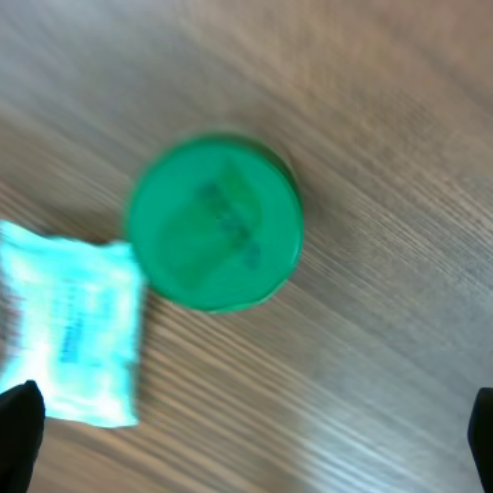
**Question:** Give the distance from the end effector fingertips to the wipes pack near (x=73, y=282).
A. 6.4 inches B. 41.7 inches C. 11.9 inches D. 22.3 inches
**Answer:** A

